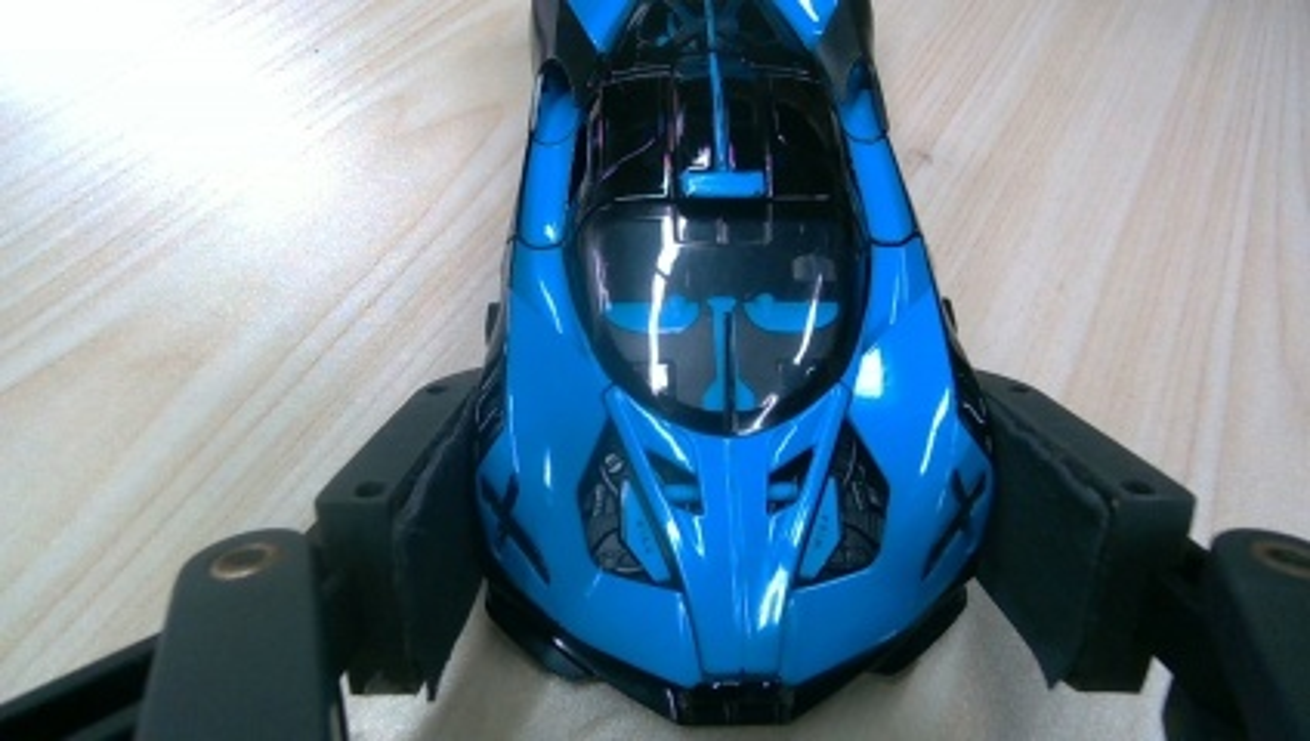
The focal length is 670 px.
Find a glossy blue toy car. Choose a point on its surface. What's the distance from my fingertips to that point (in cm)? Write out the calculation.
Where the fingertips would meet: pixel (712, 415), depth ≈ 11.4 cm
Glossy blue toy car: pixel (733, 467), depth ≈ 8.5 cm
Forward = object depth − fingertip depth = 8.5 − 11.4 = -2.9 cm
Right of the fingertips ≈ 0.0 cm
Down from the fingertips ≈ 0.5 cm
Total distance = √(forward² + right² + down²) = √((-2.9)² + 0.0² + 0.5²) = 2.9 cm
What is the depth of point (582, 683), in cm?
9.3
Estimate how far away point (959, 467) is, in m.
0.082
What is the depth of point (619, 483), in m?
0.085
